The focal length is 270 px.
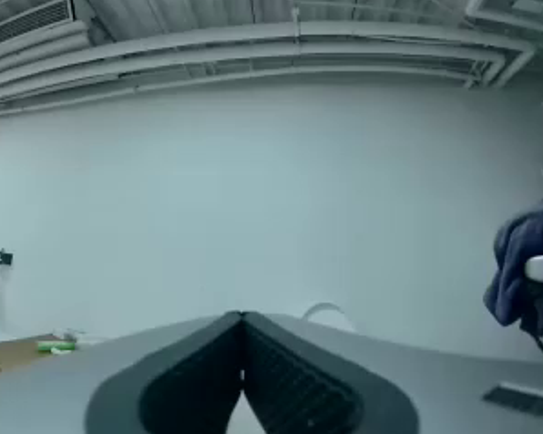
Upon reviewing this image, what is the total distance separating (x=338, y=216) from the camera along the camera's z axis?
1.669m

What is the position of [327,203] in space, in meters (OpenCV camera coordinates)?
(0.340, -0.080, 1.688)

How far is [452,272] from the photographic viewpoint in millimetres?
1579

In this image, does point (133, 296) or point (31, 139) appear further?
point (31, 139)

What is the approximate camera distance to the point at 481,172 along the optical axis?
1687mm

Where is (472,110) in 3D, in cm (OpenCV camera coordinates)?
(154.9, -74.9, 178.4)

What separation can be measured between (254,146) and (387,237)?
101.1 cm

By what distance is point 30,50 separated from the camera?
137.5 centimetres

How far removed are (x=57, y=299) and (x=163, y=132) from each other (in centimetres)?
144.9

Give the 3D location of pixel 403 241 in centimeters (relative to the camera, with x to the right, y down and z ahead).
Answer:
(79.7, 16.0, 162.8)

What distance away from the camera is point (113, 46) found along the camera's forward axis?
1.406 metres

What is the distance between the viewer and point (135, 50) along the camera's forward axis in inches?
56.25

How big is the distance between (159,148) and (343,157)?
4.145ft

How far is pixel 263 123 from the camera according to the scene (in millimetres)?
1804

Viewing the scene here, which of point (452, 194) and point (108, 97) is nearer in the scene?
point (452, 194)

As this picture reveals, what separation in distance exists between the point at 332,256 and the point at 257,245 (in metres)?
0.442

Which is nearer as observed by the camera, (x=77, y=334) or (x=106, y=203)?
(x=77, y=334)

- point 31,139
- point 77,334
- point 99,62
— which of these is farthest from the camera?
point 31,139

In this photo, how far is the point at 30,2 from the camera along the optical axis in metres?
1.161

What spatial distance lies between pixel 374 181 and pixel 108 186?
181.4cm

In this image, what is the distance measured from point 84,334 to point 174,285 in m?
0.638

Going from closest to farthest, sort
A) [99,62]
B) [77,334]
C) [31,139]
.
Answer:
[77,334] → [99,62] → [31,139]

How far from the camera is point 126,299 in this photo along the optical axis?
160.3cm
